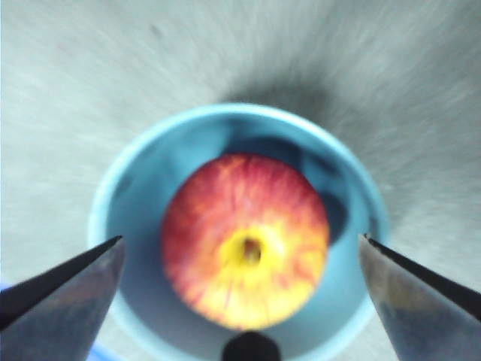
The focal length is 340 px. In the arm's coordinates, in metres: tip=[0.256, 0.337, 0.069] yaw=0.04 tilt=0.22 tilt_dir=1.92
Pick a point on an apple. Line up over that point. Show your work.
Apple: pixel (246, 241)
Where the gripper would land: (246, 244)
Offset right in the image ≈ 0.000 m
Offset up in the image ≈ 0.001 m
Image right, in the arm's axes = (cos(yaw), sin(yaw)) = (cos(0.04), sin(0.04)) = (0.999, 0.040)
Image up, in the arm's axes = (-sin(yaw), cos(yaw)) = (-0.040, 0.999)
Move = offset right × image right + offset up × image up = 0.000 × (0.999, 0.040) + 0.001 × (-0.040, 0.999) = (0.000, 0.001) m
New position = tip + move = (0.256, 0.337) + (0.000, 0.001) = (0.256, 0.338) m
Distance to move = √(0.000² + 0.001²) = 0.001 m
Lined up already (within 0.02 m)? 0.001 < 0.02, so yes
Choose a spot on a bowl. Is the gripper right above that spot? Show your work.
Bowl: pixel (128, 204)
Where the gripper would land: (246, 244)
Offset right in the image ≈ -0.054 m
Offset up in the image ≈ 0.010 m
Image right, in the arm's axes = (cos(yaw), sin(yaw)) = (cos(0.04), sin(0.04)) = (0.999, 0.040)
Image up, in the arm's axes = (-sin(yaw), cos(yaw)) = (-0.040, 0.999)
Move = offset right × image right + offset up × image up = -0.054 × (0.999, 0.040) + 0.010 × (-0.040, 0.999) = (-0.054, 0.008) m
New position = tip + move = (0.256, 0.337) + (-0.054, 0.008) = (0.202, 0.345) m
Distance to move = √((-0.054)² + 0.008²) = 0.055 m
Lined up (within 0.02 m)? 0.055 ≥ 0.02, so no
